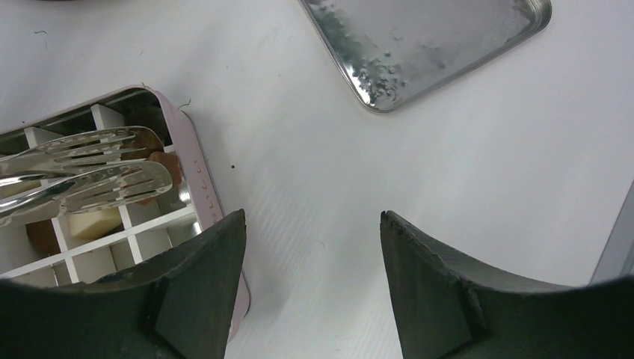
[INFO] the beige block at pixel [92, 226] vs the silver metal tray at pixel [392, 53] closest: The beige block.
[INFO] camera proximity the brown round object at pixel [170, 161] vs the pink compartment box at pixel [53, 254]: The brown round object.
